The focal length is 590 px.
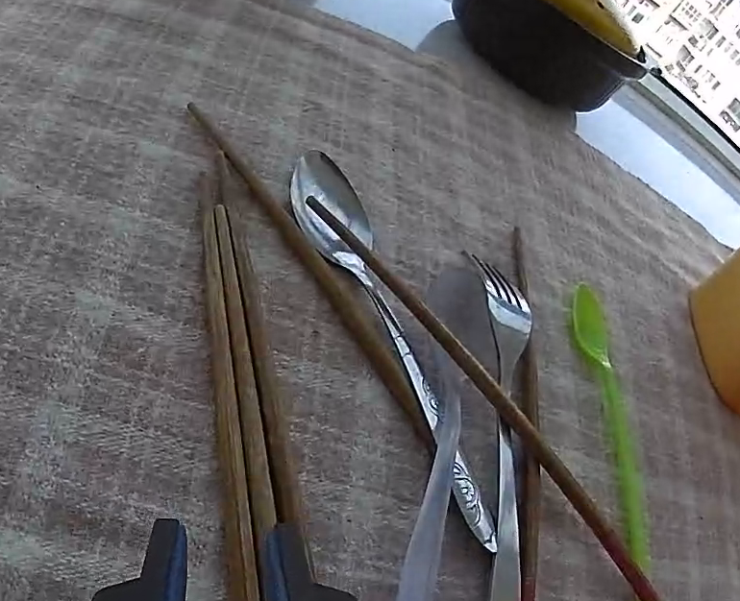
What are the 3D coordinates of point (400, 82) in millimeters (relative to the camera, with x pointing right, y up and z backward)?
(23, 129, -336)

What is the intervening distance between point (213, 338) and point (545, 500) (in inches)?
5.56

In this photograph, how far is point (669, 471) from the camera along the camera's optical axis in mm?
270

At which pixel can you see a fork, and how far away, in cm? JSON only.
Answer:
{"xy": [505, 323], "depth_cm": 23.6}

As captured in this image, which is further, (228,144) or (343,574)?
(228,144)

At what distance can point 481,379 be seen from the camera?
0.22 m

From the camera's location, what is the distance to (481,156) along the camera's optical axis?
330 mm

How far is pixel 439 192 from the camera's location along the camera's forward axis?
28.9 cm

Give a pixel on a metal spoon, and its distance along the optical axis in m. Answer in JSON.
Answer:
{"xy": [334, 199], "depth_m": 0.235}

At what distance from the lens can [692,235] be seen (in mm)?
450

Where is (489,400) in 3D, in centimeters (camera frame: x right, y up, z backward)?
(4.6, -3.6, -21.8)

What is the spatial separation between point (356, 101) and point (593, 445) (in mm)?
203

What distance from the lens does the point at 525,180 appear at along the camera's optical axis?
340mm

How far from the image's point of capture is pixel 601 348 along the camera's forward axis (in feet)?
0.92

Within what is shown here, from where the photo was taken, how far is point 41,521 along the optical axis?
0.426ft

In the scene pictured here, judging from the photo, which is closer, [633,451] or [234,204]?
[234,204]

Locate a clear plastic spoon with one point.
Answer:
(440,495)

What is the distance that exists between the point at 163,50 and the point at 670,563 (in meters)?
0.34

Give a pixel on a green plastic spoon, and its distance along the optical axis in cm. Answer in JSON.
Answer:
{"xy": [613, 419], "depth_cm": 26.2}

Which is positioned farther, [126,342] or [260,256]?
[260,256]

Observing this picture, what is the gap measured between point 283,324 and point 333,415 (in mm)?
36
